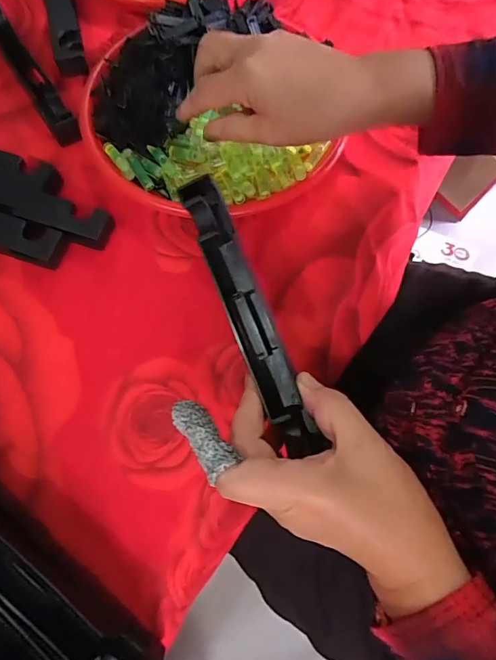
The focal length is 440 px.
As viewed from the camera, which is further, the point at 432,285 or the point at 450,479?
the point at 432,285

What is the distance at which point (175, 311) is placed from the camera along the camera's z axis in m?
0.374

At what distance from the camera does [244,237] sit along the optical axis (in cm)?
38.5

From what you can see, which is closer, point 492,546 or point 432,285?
point 492,546

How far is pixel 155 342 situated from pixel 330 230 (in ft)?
0.618

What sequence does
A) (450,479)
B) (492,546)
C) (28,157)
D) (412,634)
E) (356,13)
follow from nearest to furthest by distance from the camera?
(412,634)
(492,546)
(450,479)
(28,157)
(356,13)

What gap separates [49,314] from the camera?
0.370m

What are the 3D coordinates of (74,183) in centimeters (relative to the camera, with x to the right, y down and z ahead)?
(-16.9, -14.3, 41.4)

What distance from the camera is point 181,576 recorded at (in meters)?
0.317

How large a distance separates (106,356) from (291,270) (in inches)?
6.92

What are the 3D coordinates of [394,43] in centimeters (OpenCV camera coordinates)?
(16.3, -32.2, 49.5)

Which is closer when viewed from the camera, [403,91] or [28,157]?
[403,91]

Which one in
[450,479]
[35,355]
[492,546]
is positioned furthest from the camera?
[35,355]

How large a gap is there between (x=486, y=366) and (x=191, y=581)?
25.9cm

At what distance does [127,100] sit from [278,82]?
0.163 metres

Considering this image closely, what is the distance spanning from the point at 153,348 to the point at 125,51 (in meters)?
0.281

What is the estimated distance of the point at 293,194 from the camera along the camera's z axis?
0.383 m

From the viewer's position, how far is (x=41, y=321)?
370 mm

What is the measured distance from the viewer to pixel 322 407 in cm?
26.2

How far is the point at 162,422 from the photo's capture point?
343mm

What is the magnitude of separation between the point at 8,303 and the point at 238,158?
242 millimetres

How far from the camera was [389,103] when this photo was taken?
30.5 cm

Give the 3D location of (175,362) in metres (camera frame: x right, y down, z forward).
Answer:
(-0.060, 0.027, 0.361)
